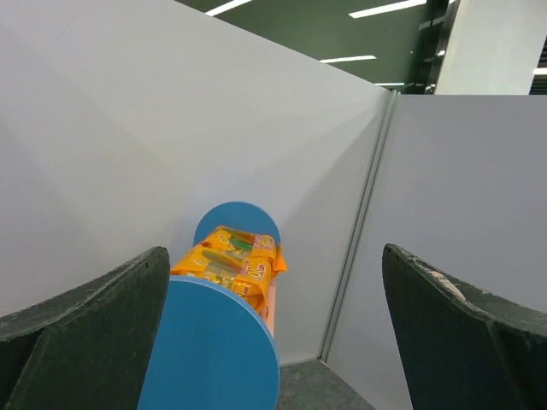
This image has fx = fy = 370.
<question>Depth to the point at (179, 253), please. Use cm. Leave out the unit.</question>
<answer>92</answer>
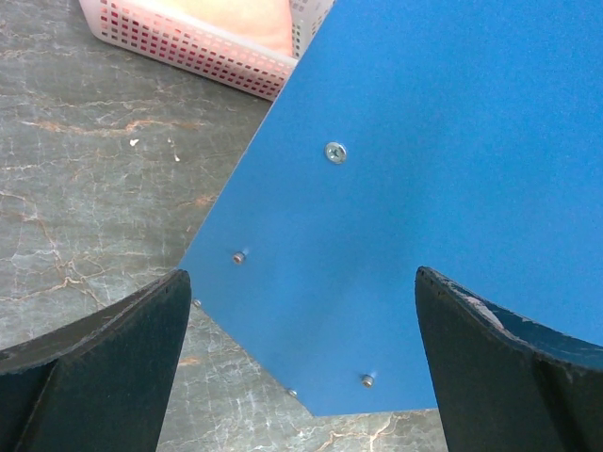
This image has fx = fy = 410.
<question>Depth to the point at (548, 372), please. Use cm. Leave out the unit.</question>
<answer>7</answer>
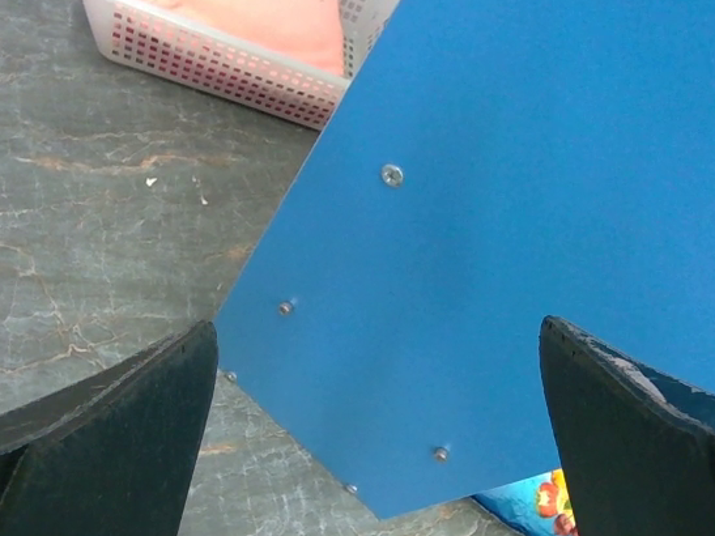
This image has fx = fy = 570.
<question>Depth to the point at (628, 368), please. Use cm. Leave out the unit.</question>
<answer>10</answer>
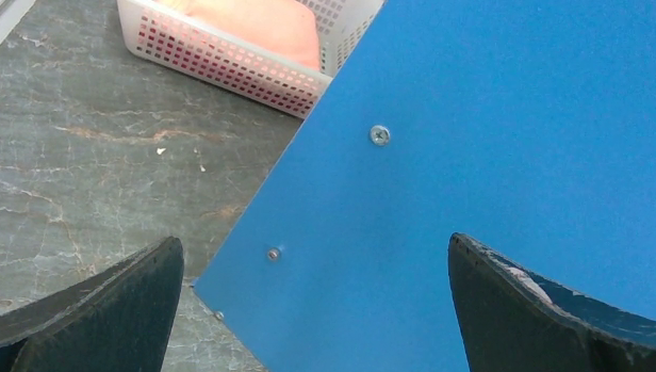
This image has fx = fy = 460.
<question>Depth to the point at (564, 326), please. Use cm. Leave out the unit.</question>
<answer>8</answer>
